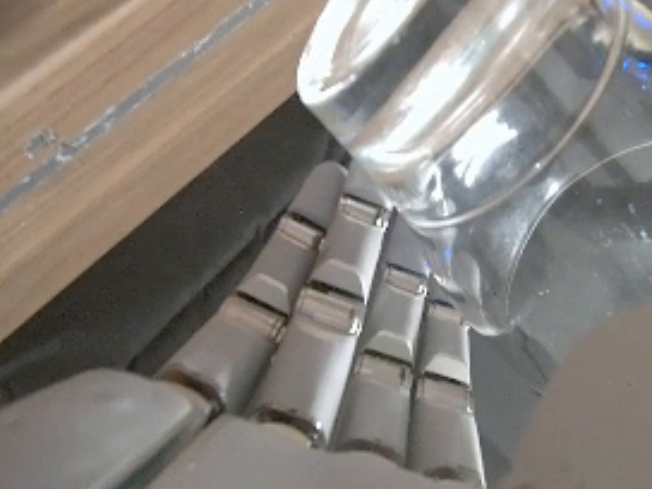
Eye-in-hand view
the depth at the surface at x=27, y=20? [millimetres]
About 191 mm
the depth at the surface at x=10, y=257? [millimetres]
About 352 mm
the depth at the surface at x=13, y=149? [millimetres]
About 251 mm
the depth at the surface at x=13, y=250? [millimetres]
About 348 mm
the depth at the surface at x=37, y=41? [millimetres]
About 203 mm
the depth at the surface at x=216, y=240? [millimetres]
About 550 mm
